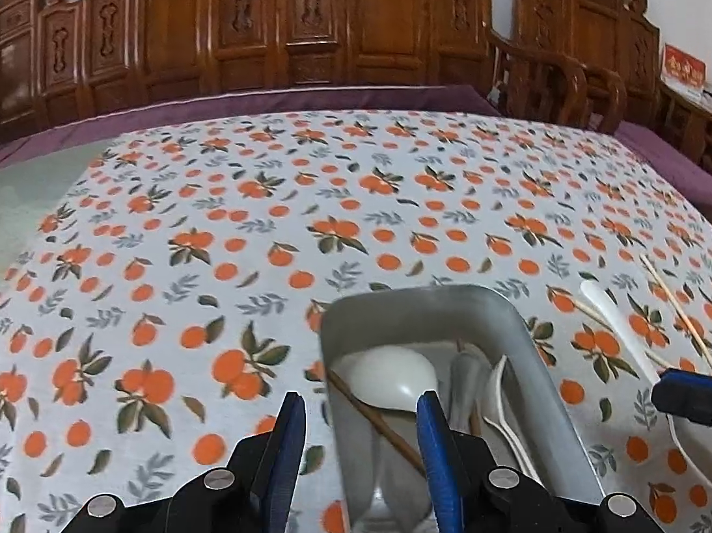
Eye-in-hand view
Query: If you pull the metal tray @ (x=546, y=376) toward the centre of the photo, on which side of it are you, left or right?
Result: left
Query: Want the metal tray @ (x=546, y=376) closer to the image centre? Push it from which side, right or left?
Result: right
